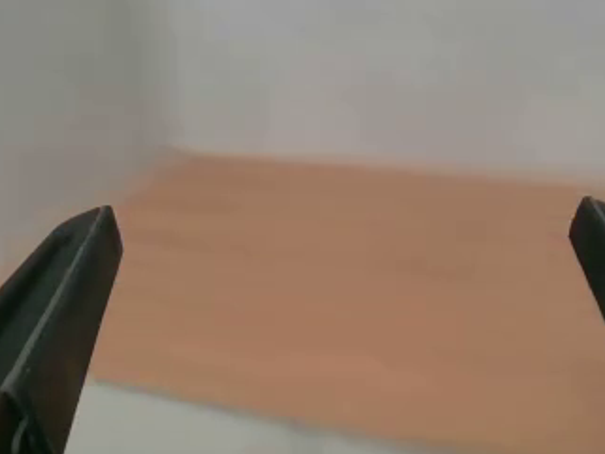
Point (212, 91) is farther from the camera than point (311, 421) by fifty-seven centimetres.
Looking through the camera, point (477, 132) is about ninety-five centimetres away.
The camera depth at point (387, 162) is ninety-nine centimetres.
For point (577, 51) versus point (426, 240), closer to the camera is point (426, 240).
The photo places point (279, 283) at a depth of sixty-five centimetres.
